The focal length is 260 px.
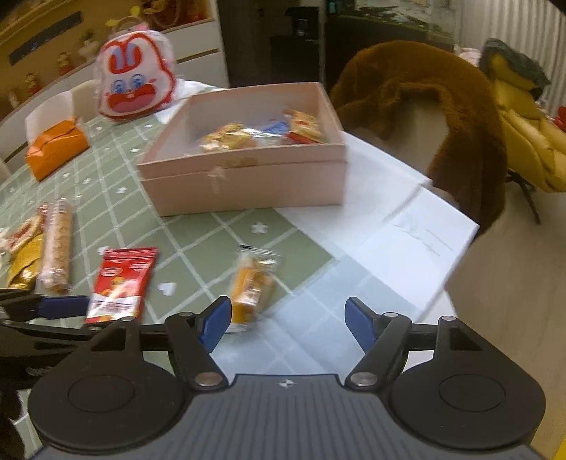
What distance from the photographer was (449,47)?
48.23 inches

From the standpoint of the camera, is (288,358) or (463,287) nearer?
(288,358)

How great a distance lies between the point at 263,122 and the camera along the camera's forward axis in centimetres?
36.5

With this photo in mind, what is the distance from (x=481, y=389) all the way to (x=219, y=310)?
10.2cm

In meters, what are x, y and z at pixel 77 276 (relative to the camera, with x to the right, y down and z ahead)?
(-0.224, 0.040, 0.215)

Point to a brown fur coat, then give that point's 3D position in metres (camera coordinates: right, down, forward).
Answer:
(445,104), at (0.309, -0.262, 0.397)

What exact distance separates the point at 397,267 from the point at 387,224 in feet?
0.162

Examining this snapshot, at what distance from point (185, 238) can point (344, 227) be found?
149 millimetres

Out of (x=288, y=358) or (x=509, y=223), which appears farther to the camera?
(x=509, y=223)

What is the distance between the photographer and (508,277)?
970 millimetres

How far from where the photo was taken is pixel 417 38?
1177 mm

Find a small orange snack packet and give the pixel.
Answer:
[253,287]

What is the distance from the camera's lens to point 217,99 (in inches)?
13.37

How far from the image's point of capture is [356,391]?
5.3cm

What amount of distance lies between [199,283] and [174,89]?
490 mm

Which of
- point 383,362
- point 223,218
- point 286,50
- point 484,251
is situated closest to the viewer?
point 383,362

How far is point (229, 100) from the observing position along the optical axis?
0.343m

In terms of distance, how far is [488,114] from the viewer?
359mm

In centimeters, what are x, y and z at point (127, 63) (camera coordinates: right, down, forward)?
(-34.0, -37.5, 39.2)
